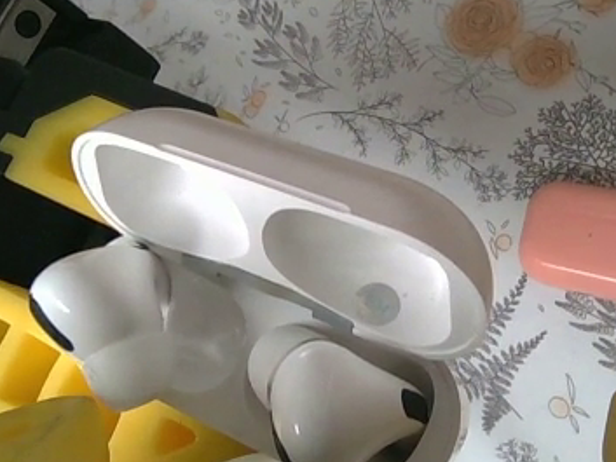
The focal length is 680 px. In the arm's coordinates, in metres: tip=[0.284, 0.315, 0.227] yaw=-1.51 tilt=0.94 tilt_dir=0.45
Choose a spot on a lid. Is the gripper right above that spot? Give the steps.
Lid: pixel (246, 196)
Going straight down, the gripper lands at: (355, 424)
Offset right in the picture ≈ -0.002 m
Offset up in the picture ≈ 0.026 m
Picture right, in the arm's axes = (cos(yaw), sin(yaw)) = (cos(-1.51), sin(-1.51)) = (0.061, -0.998)
Picture up, in the arm's axes = (-sin(yaw), cos(yaw)) = (0.998, 0.061)
Move = offset right · picture right + offset up · picture up = -0.002 · (0.061, -0.998) + 0.026 · (0.998, 0.061) = (0.026, 0.004) m
Target = tip + move = (0.284, 0.315) + (0.026, 0.004) = (0.310, 0.319) m
Distance to move = √(0.026² + 0.004²) = 0.026 m
Lined up (within 0.02 m)? 0.026 ≥ 0.02, so no
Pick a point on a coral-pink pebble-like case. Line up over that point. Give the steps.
Coral-pink pebble-like case: pixel (599, 243)
Going straight down, the gripper lands at: (355, 424)
Offset right in the picture ≈ 0.013 m
Offset up in the picture ≈ 0.072 m
Picture right, in the arm's axes = (cos(yaw), sin(yaw)) = (cos(-1.51), sin(-1.51)) = (0.061, -0.998)
Picture up, in the arm's axes = (-sin(yaw), cos(yaw)) = (0.998, 0.061)
Move = offset right · picture right + offset up · picture up = 0.013 · (0.061, -0.998) + 0.072 · (0.998, 0.061) = (0.073, -0.009) m
Target = tip + move = (0.284, 0.315) + (0.073, -0.009) = (0.357, 0.306) m
Distance to move = √(0.073² + (-0.009)²) = 0.074 m
Already lined up (within 0.02 m)? 0.074 ≥ 0.02, so no
